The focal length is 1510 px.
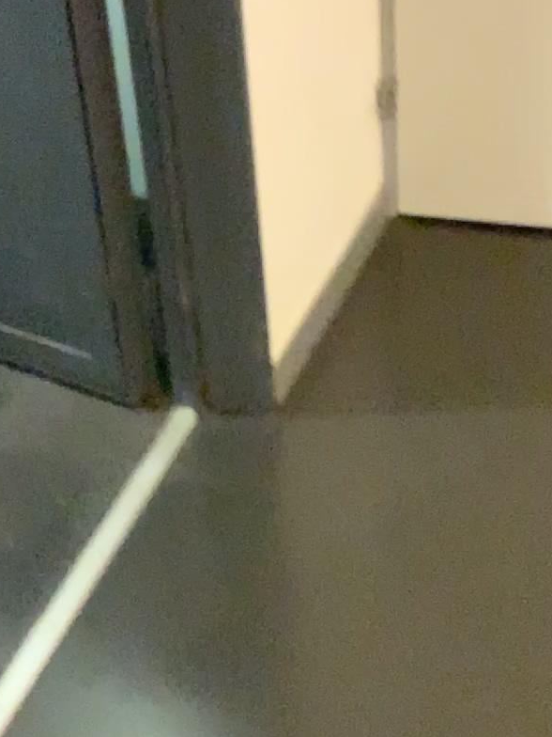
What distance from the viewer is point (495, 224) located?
2832mm

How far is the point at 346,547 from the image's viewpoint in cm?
211

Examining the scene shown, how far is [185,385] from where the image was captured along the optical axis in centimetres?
240

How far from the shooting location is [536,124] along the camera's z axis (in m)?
2.71

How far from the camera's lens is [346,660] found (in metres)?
1.93

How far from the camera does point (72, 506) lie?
2.24 metres

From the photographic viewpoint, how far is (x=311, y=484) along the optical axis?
224 centimetres

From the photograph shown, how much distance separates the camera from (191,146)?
2.14 m

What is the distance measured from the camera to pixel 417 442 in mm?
2307
